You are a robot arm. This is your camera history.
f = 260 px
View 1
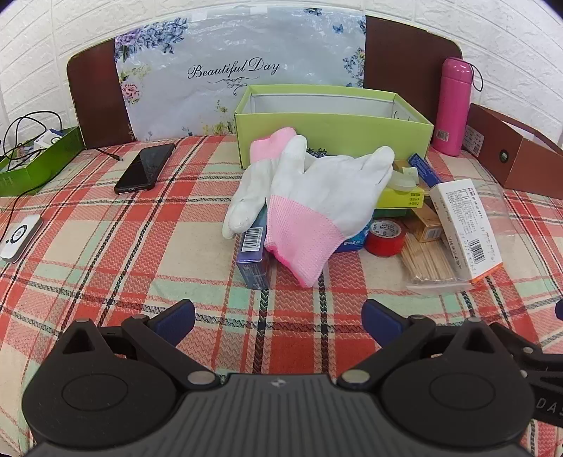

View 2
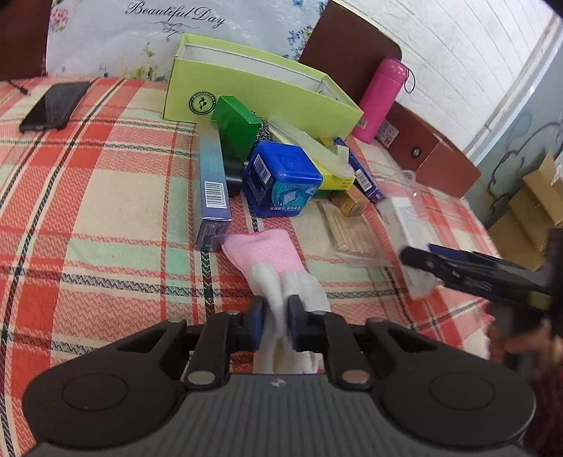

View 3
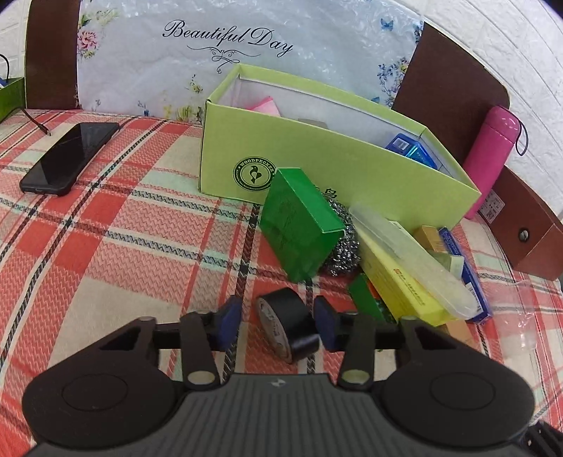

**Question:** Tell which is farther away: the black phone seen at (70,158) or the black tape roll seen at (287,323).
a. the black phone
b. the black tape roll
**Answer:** a

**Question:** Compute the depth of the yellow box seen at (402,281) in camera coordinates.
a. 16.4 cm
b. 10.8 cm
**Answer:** a

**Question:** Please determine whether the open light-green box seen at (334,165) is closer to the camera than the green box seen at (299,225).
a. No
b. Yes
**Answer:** a

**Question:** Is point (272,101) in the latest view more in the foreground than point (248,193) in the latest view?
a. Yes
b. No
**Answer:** b

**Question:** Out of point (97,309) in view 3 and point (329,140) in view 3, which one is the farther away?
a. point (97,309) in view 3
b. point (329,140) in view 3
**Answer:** b

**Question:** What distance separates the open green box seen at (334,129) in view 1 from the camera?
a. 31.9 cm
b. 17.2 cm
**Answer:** a

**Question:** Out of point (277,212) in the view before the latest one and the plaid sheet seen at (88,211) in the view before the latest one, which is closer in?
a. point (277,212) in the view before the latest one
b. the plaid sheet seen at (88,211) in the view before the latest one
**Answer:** b

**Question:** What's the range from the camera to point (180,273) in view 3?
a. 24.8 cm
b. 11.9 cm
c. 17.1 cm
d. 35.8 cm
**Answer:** c

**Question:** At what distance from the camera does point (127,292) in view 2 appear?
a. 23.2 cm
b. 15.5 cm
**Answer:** b

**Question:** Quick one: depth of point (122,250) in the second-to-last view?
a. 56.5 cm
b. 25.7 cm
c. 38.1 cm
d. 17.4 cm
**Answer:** d

